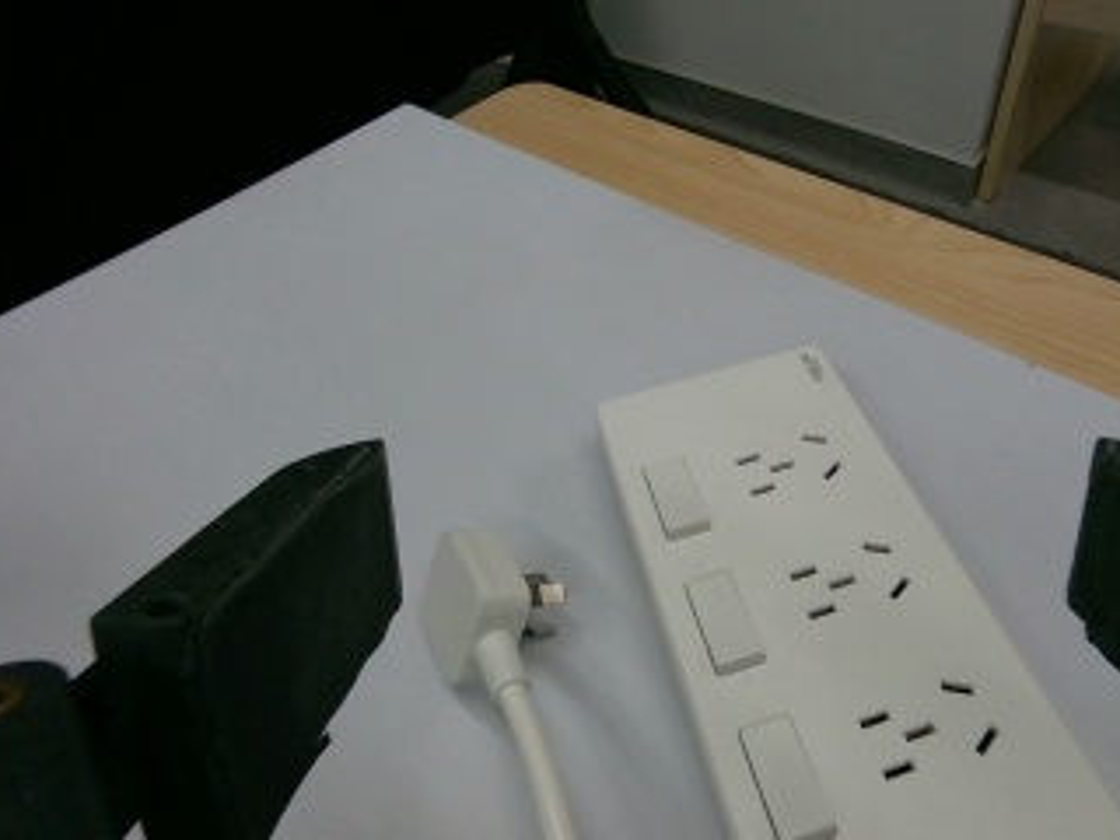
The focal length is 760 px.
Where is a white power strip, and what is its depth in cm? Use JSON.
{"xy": [883, 729], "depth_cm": 18.6}
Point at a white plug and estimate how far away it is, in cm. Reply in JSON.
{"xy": [481, 596], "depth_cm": 20.6}
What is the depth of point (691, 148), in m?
0.463
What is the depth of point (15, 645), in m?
0.249
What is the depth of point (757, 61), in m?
1.488
